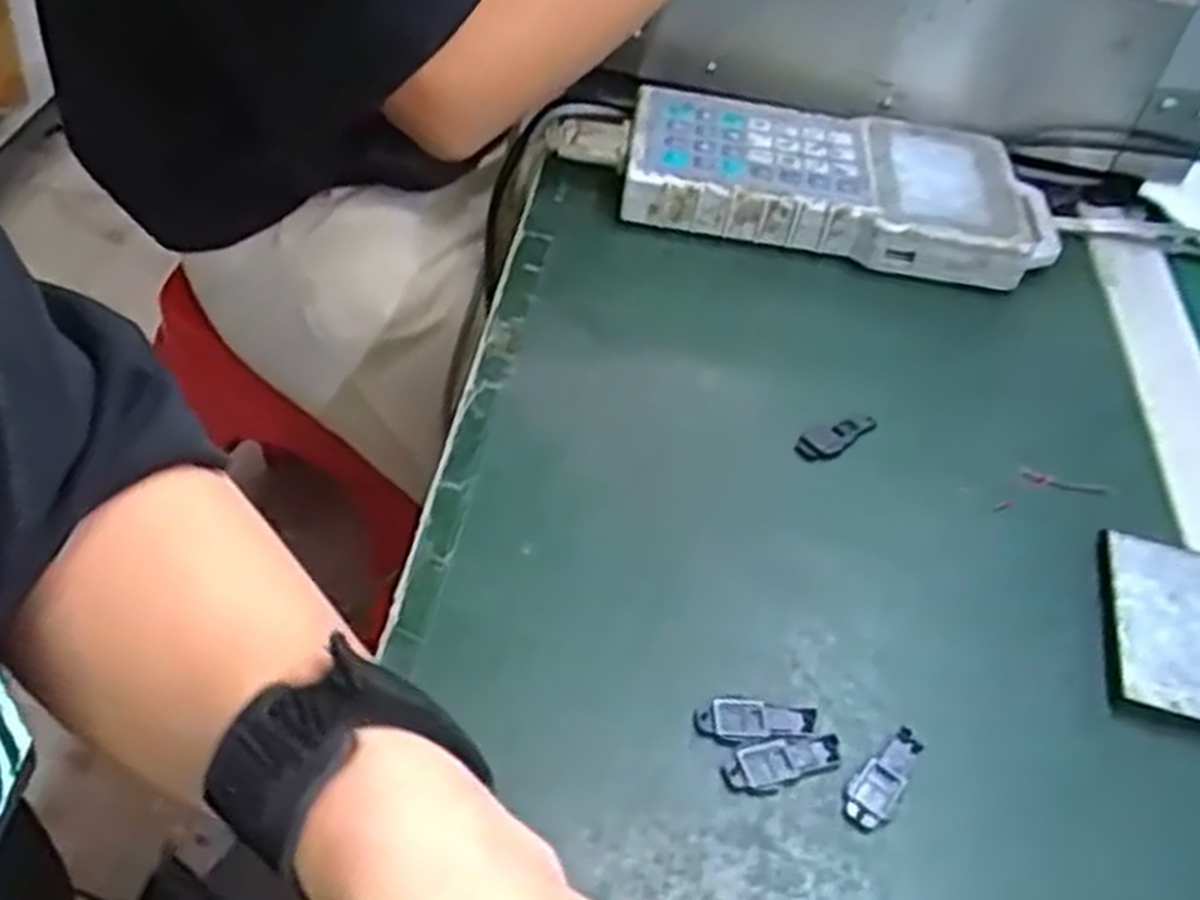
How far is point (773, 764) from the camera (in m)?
0.348
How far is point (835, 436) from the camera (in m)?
0.455
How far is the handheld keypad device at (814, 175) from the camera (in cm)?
57.0
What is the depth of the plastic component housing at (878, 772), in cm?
34.9
